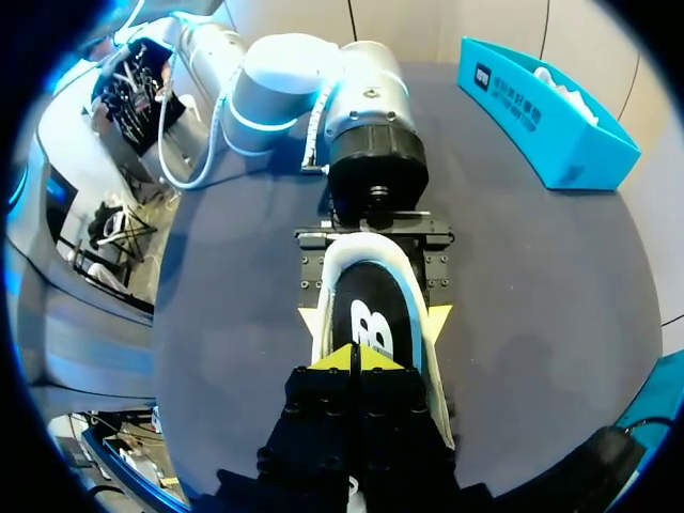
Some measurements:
1. The spot at 326,325 is how far from the insole located at 369,314 in mm? Answer in a sentence.
The direct distance between the insole located at 369,314 and the spot at 326,325 works out to 31 mm.
2. Say which is more distant from the camera: the insole located at 369,314 or the spot at 442,386. Answer in a sentence.
Comparing how far the insole located at 369,314 and the spot at 442,386 are from the camera, the farther is the spot at 442,386.
3. Which one is closer to the lens, the spot at 465,302 or the spot at 512,200, in this image? Answer in a sentence.
From the camera's viewpoint, the closer of the spot at 465,302 and the spot at 512,200 is the spot at 465,302.
